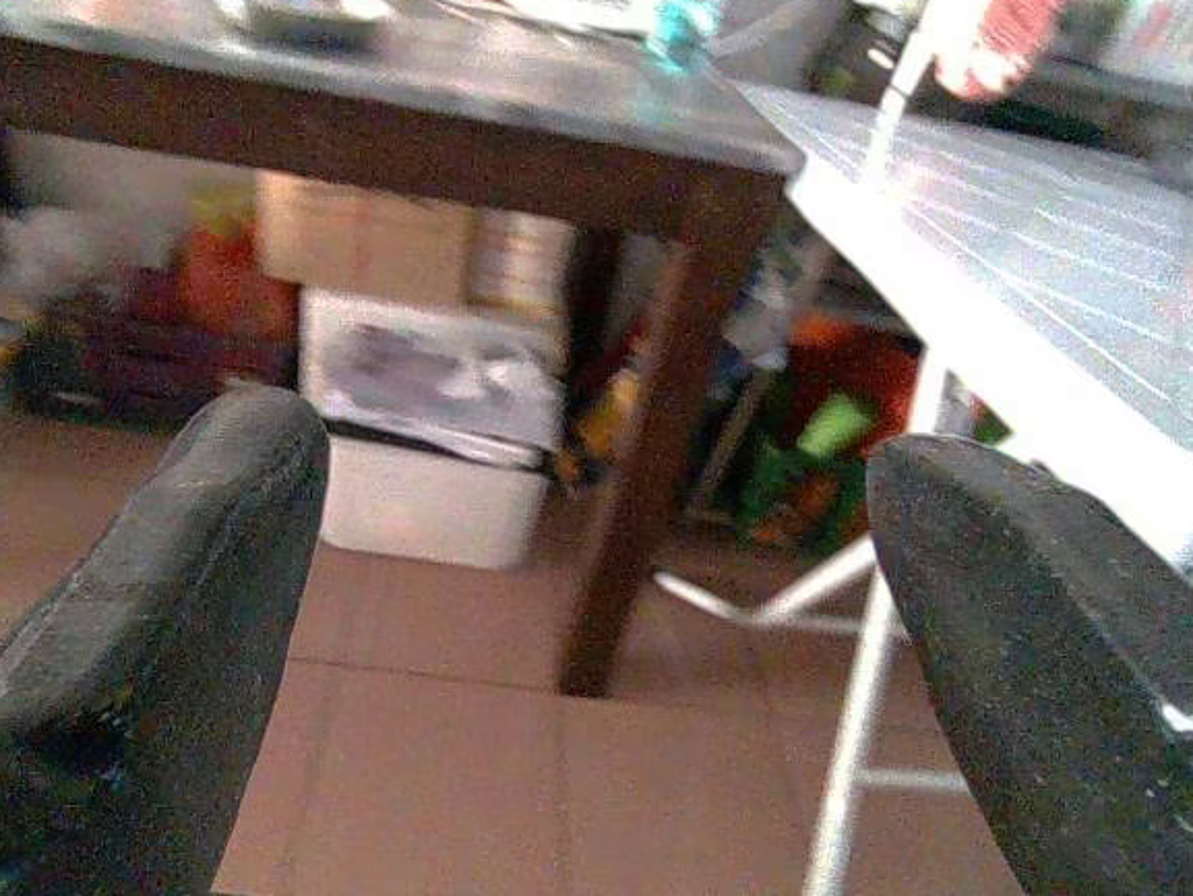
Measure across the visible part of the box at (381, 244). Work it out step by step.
True span ≈ 28.9 cm
Opposite edges: (259, 223), (469, 260)
Apparent span = √((469 − 259)² + (260 − 223)²) = 213 px
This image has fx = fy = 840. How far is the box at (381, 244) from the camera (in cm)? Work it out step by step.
Distance = focal length × true span / apparent span = 840 × 28.9 / 213 = 114.0 cm
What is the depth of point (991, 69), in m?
0.877
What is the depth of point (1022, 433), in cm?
38.9
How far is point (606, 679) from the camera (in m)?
1.017
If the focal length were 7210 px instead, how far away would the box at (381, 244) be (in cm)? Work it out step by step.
Distance = focal length × true span / apparent span = 7210 × 28.9 / 213 = 978.3 cm
